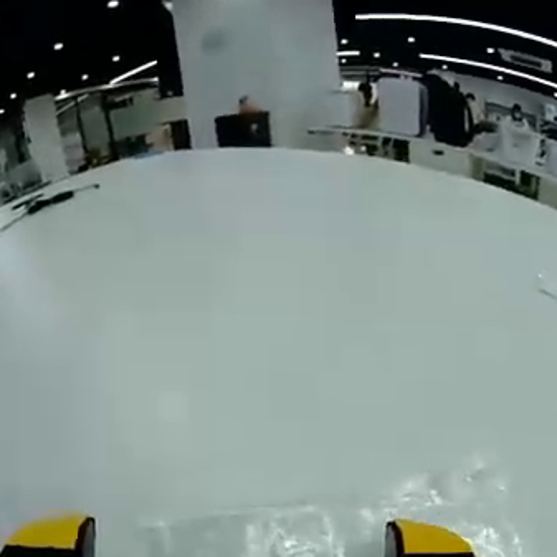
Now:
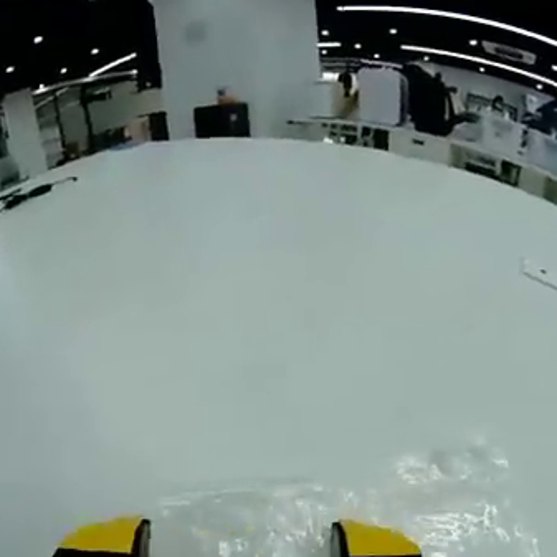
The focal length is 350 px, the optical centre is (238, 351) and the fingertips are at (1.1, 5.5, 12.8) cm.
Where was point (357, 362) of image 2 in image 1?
[372, 383]
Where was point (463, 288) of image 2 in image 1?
[480, 308]
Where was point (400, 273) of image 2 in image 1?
[418, 292]
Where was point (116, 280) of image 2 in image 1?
[140, 292]
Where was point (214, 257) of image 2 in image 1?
[236, 272]
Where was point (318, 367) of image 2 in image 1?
[334, 386]
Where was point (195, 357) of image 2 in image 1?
[217, 373]
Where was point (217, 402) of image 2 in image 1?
[237, 417]
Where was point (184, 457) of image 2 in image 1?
[204, 469]
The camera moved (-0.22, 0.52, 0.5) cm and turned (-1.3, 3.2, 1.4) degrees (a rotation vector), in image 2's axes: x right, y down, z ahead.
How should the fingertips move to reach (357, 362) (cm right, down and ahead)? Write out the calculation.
Same point in image 1: (372, 383)
Lens distortion: small
Without the rotation = (372, 383) rotated by (1.3, -3.2, -1.4) degrees = (350, 371)
Shift in y = 371 - 362 = 9 px, too small to triangulate
Depth by eye: about 19.2 cm
Right of the camera: about 6.8 cm
Down from the camera: about 0.6 cm
Offset = (right, down, depth) - fingertips = (6.8, 0.6, 19.2) - (1.1, 5.5, 12.8) = (5.7, -4.9, 6.4) cm
Between the fingers? no
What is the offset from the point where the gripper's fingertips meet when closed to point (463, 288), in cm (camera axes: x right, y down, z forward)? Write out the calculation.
Same point in image 1: (480, 308)
Lens distortion: too large to triangulate
Depth by eye: about 24.4 cm
Right of the camera: about 18.7 cm
Down from the camera: about -5.3 cm
Offset = (right, down, depth) - fingertips = (18.7, -5.3, 24.4) - (1.1, 5.5, 12.8) = (17.6, -10.8, 11.6) cm
Between the fingers? no
